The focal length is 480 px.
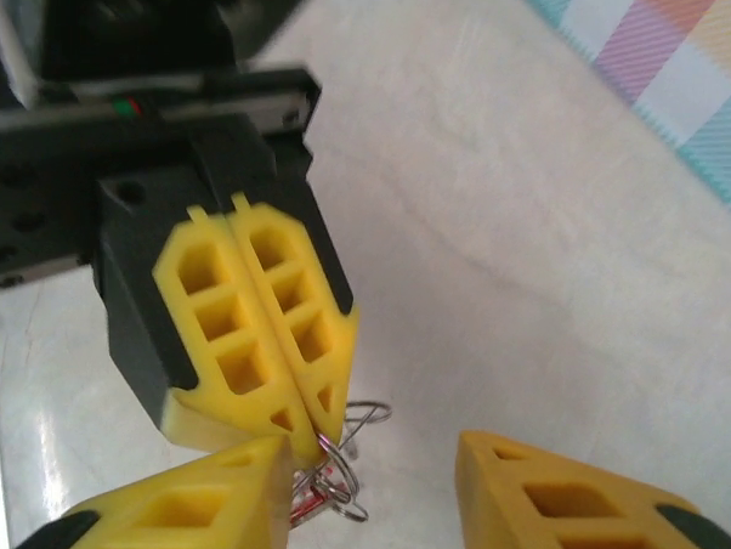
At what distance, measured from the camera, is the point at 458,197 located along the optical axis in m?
0.479

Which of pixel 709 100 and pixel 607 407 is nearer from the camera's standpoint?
pixel 607 407

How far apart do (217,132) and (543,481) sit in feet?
0.332

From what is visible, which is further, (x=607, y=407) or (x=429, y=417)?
(x=607, y=407)

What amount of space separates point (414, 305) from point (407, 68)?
322 mm

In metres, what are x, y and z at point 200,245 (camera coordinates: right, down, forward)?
(-0.036, -0.006, 0.104)

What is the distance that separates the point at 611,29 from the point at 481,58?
0.190 metres

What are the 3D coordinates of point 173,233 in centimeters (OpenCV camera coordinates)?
(-4.2, -0.9, 10.4)

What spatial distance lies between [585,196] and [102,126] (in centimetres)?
50.2

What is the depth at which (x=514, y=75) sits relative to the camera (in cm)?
60.1

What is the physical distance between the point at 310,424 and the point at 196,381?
1.12 inches

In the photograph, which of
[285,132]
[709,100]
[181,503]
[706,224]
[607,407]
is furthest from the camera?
[709,100]

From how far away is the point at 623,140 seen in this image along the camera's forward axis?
1.863ft

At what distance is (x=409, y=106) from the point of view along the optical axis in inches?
21.23

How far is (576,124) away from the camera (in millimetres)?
570

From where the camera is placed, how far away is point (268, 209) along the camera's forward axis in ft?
0.379

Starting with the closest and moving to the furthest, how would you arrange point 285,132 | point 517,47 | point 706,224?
1. point 285,132
2. point 706,224
3. point 517,47

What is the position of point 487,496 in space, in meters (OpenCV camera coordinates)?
(0.018, 0.033, 0.070)

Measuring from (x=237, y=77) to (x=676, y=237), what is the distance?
0.516m

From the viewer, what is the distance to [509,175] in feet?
1.659

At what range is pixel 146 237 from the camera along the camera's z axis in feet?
0.329

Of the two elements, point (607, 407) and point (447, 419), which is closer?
point (447, 419)

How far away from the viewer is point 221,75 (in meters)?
0.123
